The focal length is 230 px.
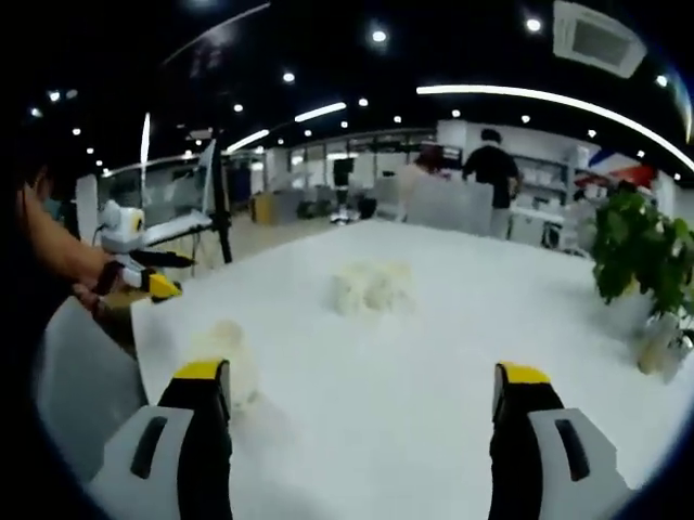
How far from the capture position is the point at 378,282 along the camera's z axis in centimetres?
38.6

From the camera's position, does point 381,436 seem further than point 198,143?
No

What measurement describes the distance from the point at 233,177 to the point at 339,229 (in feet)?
18.478

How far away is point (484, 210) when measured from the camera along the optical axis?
0.961 metres

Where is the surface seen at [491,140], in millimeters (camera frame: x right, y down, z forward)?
(1390, -1285, 1847)

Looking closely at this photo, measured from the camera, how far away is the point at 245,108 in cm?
348.4

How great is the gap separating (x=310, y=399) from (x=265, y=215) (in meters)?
5.578

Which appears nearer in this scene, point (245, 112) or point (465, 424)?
point (465, 424)

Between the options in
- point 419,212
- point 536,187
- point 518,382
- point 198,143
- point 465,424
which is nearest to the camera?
point 518,382

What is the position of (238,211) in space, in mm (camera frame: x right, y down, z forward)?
(-3243, -1393, 5486)

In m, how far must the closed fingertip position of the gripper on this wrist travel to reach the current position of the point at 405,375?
0.174

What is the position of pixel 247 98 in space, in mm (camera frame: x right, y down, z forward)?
(-2059, -3085, 3080)

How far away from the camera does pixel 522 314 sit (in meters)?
0.371

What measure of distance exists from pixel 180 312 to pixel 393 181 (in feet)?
7.776

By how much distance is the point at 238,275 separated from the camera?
57.2cm

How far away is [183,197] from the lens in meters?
4.708

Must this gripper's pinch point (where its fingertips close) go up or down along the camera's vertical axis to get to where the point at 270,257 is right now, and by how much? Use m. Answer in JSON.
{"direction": "up", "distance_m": 0.075}

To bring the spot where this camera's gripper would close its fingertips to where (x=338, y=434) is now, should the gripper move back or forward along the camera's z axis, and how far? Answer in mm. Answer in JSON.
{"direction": "forward", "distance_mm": 60}

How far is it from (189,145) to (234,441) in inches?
278.35

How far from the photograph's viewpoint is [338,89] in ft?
10.881

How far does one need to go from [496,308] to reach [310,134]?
613.3 centimetres

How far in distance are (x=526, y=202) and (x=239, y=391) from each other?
5.134m

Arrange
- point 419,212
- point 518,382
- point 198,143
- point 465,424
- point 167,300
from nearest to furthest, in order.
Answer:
point 518,382 < point 465,424 < point 167,300 < point 419,212 < point 198,143

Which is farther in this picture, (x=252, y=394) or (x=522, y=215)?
(x=522, y=215)

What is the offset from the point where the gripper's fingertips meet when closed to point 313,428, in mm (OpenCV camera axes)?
(-58, 120, 66)

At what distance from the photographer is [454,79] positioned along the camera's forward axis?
2.550m

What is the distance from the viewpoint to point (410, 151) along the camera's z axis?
5380mm
